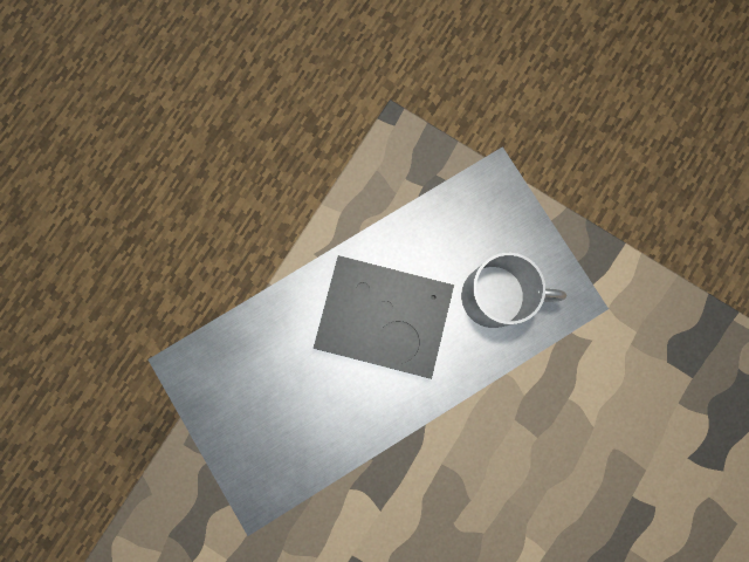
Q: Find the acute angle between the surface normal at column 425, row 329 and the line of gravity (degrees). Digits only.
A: 1
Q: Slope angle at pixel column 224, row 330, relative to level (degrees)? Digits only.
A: 0
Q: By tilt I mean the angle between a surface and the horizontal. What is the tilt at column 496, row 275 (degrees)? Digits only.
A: 0
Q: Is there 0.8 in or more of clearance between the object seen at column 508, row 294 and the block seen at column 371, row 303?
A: no
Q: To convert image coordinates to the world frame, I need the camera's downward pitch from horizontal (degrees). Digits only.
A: 83
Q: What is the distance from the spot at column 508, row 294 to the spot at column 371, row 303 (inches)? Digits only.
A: 7.1
